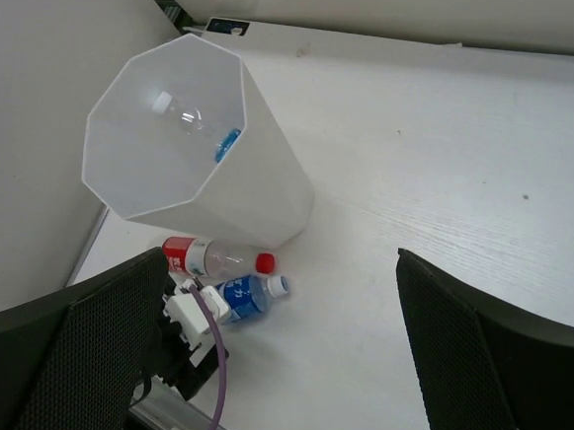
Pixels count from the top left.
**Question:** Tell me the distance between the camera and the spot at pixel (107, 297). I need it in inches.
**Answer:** 4.1 inches

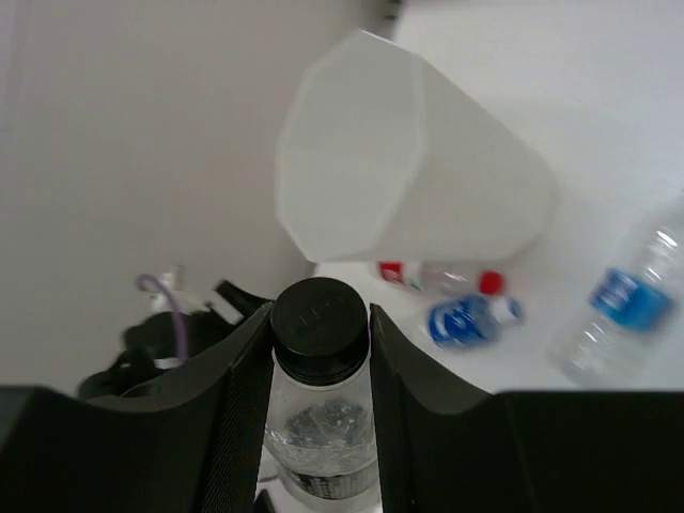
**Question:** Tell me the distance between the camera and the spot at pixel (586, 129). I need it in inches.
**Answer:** 19.7 inches

